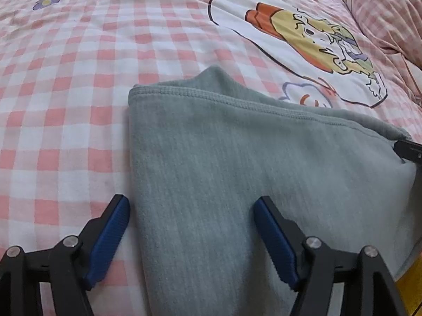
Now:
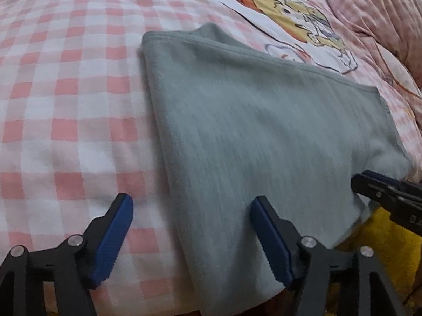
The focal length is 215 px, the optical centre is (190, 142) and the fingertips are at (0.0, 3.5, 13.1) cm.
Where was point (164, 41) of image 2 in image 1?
[149, 101]
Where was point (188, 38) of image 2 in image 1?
[182, 93]
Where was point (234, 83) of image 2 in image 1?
[240, 149]
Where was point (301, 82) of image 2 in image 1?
[322, 139]
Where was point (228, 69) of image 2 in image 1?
[233, 130]
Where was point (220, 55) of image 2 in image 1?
[222, 112]
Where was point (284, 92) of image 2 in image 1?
[302, 156]
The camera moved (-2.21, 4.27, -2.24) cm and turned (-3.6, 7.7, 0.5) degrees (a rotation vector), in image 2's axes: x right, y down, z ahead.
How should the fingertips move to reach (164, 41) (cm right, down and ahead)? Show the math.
Same point in image 1: (149, 101)
Lens distortion: significant, but it mostly cancels in the depth
With the camera's turn undone = (149, 101) rotated by (3.6, -7.7, -0.5) degrees = (117, 86)
Shift in x = 117 - 164 = -47 px
Pixels from centre = 117 - 190 = -73 px
Depth = (focal length * move right - pixels from centre * move ahead) / shift = (215 * (-2.21) - (-73) * (-2.24)) / (-47) = (-475.15 - 163.52) / (-47) = -638.67 / (-47) = 13.6 cm
Right of the camera ≈ -1.8 cm
Down from the camera ≈ -7.0 cm
Offset = (right, down, depth) - fingertips = (-1.8, -7.0, 13.6) - (0.0, 3.5, 13.1) = (-1.8, -10.5, 0.5) cm
Between the fingers? no
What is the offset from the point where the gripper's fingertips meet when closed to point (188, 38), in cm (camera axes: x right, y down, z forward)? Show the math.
Same point in image 1: (182, 93)
Lens distortion: too large to triangulate
Estimated depth ≈ 14.9 cm
Right of the camera ≈ -0.2 cm
Down from the camera ≈ -7.9 cm
Offset = (right, down, depth) - fingertips = (-0.2, -7.9, 14.9) - (0.0, 3.5, 13.1) = (-0.2, -11.4, 1.8) cm
Between the fingers? no
